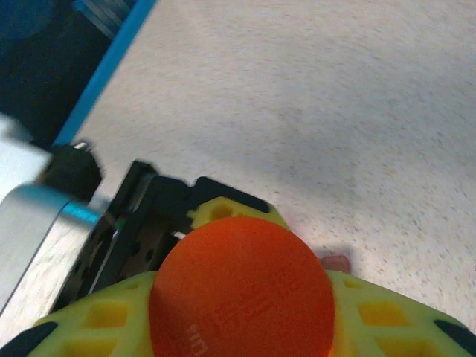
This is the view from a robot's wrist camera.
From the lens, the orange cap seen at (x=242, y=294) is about 7 centimetres away.
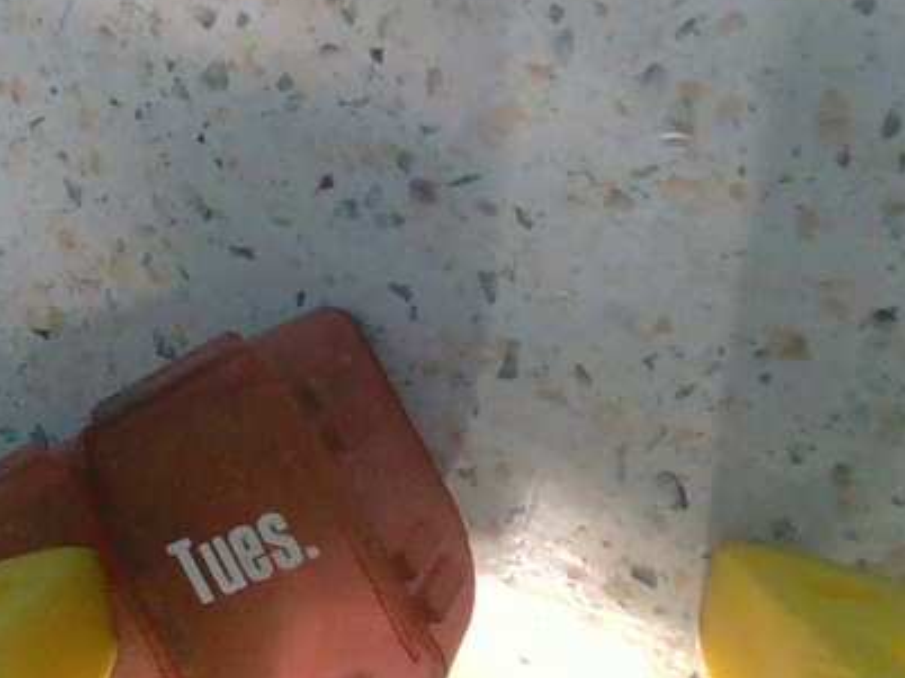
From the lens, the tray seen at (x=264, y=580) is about 9 centimetres away.
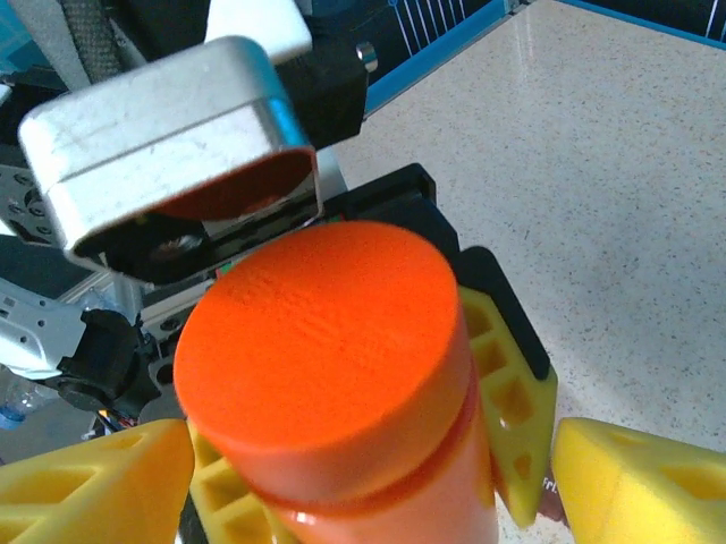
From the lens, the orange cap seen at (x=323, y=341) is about 7 centimetres away.
